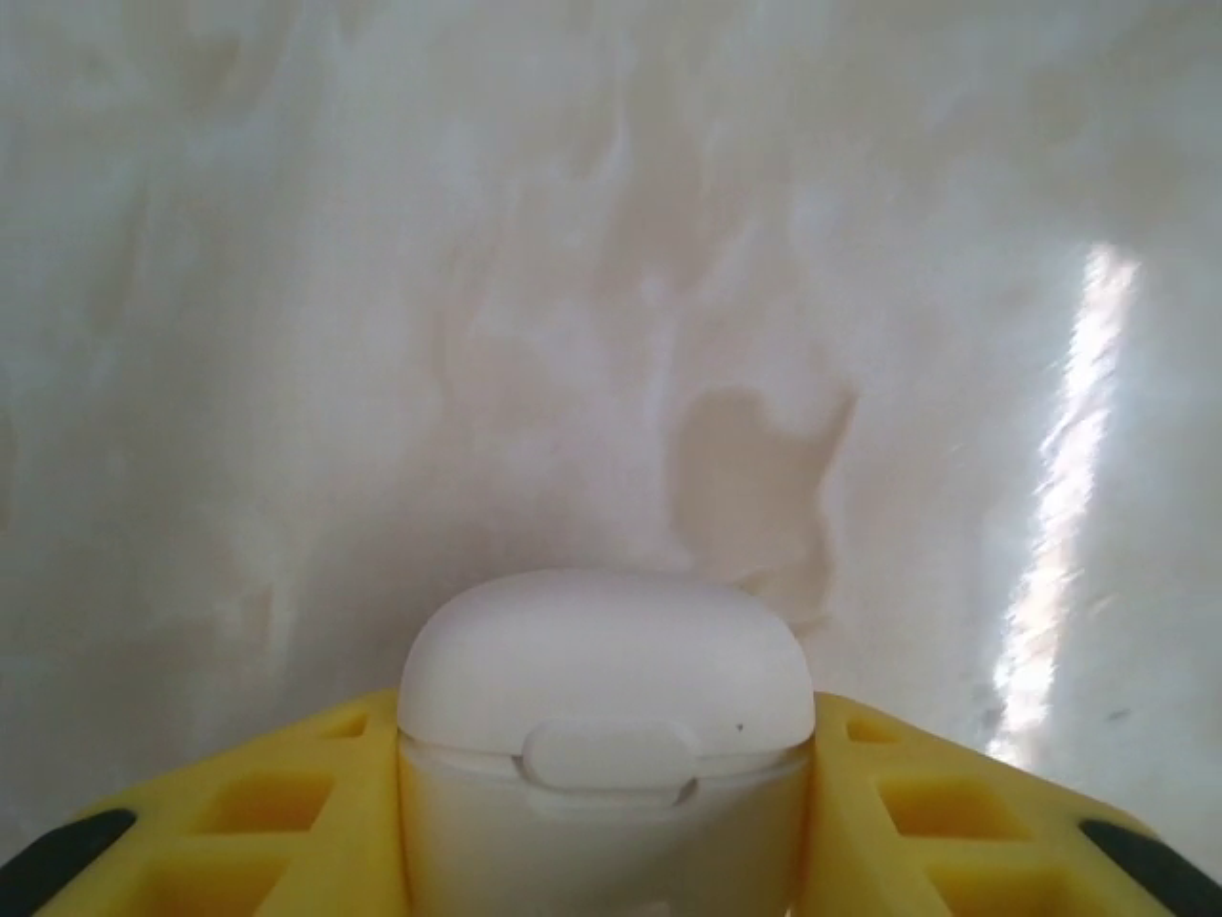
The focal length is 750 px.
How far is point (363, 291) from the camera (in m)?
0.12
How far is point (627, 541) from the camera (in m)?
0.11
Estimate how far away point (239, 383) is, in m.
0.12
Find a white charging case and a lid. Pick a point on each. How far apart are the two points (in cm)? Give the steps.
White charging case: pixel (604, 726), depth ≈ 7.2 cm
Lid: pixel (562, 669), depth ≈ 7.4 cm
Gap in the image plane ≈ 0.7 cm
Depth gap = 7.4 - 7.2 = 0.2 cm
Straight-line distance = √(gap in the image plane² + depth gap²) = √(0.7² + 0.2²) = 0.7 cm
